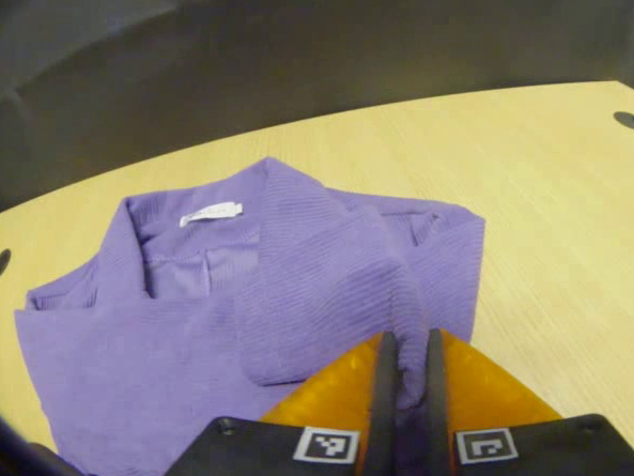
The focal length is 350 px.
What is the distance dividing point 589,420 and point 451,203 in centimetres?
21.0

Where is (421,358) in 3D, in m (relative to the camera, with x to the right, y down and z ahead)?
(0.038, 0.055, 0.122)

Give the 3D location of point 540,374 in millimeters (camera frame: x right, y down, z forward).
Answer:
(106, 86, 136)

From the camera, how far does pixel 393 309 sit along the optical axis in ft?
0.49

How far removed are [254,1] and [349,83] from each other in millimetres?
165

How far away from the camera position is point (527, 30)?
0.30 meters

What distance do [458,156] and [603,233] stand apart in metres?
0.15

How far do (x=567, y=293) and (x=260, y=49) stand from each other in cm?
39.6

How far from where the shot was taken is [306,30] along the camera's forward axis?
317mm

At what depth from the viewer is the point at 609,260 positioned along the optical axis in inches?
6.48

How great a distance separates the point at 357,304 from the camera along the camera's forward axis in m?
0.16

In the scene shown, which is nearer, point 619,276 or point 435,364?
point 435,364

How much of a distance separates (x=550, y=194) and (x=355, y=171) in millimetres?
169

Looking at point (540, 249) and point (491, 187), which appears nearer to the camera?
point (540, 249)

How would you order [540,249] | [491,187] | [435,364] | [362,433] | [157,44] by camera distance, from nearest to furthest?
1. [362,433]
2. [435,364]
3. [540,249]
4. [491,187]
5. [157,44]

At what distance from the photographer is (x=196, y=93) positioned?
37.2 cm

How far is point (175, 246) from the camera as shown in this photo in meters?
0.27

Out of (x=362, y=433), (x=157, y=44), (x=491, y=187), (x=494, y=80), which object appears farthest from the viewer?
(x=494, y=80)

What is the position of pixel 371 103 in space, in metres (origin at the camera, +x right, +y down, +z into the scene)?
(0.062, -0.191, 0.394)

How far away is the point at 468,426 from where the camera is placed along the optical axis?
0.245 ft

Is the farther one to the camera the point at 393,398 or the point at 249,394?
the point at 249,394

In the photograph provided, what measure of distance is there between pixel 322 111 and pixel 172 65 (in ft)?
0.68

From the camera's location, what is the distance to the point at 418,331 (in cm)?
13.7
